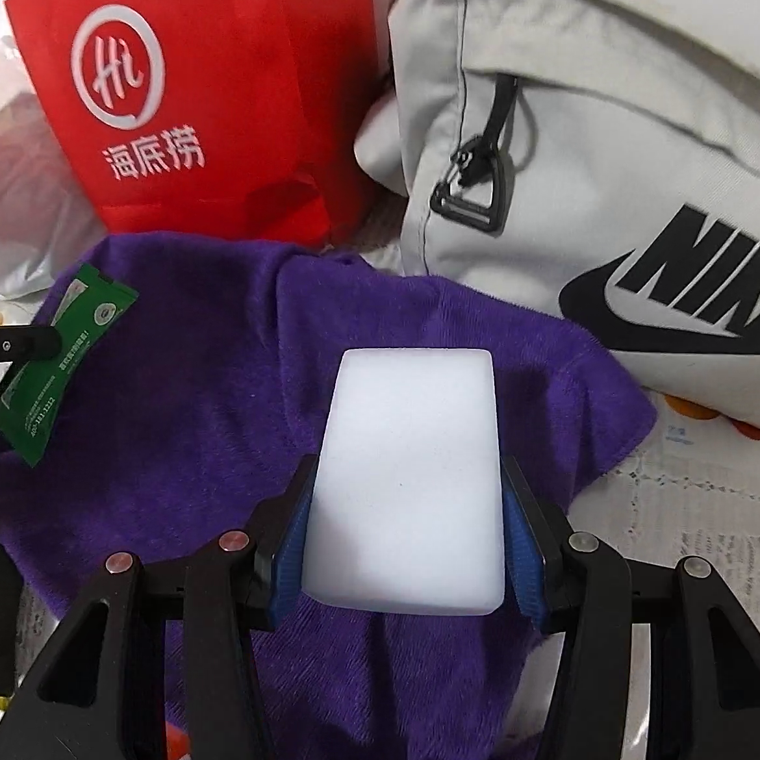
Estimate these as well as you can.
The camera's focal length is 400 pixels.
The white sponge block — how wide is it in reality? Answer: 0.048 m.
Depth-wise, which is further back, the purple towel at (190, 414) or the white sponge block? Answer: The purple towel.
Depth estimate for the red paper bag, please. Answer: 0.134 m.
